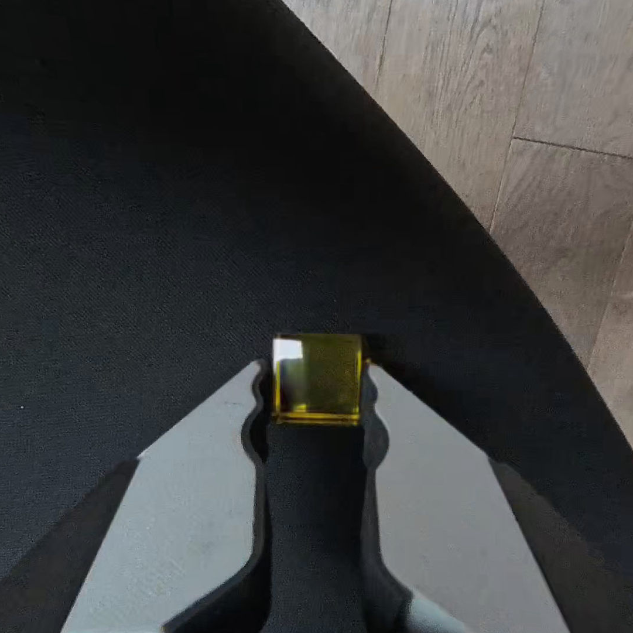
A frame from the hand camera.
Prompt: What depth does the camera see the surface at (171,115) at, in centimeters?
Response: 16 centimeters

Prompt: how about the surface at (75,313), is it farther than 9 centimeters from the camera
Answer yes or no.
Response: yes

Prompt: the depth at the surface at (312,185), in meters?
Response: 0.16 meters

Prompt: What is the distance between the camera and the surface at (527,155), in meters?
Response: 0.61 meters

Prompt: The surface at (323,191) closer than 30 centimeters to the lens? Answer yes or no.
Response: yes

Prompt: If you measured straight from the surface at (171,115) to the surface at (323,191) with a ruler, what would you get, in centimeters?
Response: 5 centimeters

